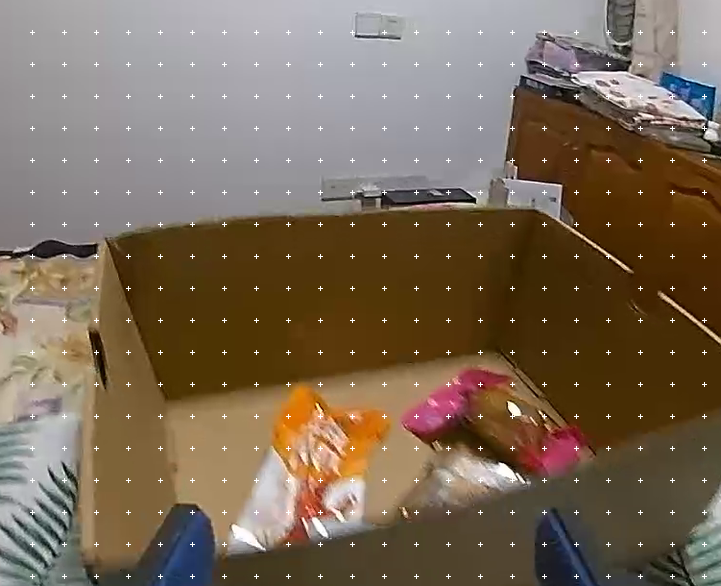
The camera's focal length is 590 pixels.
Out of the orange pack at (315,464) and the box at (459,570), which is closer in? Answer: The box, it seems.
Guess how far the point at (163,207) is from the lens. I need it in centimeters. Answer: Roughly 194.9 cm from the viewpoint.
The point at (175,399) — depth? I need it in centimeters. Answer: Its depth is about 39.0 cm.
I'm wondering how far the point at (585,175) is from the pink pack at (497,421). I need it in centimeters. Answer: It's about 175.6 cm.
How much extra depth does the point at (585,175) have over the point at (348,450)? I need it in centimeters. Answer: The gap is 155.6 cm.
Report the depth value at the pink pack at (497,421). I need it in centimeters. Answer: Roughly 36.0 cm from the viewpoint.
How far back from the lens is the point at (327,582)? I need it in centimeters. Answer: Roughly 17.2 cm from the viewpoint.
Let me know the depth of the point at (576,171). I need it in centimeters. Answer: Around 194.3 cm.
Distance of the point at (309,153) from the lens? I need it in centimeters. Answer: Close to 205.8 cm.
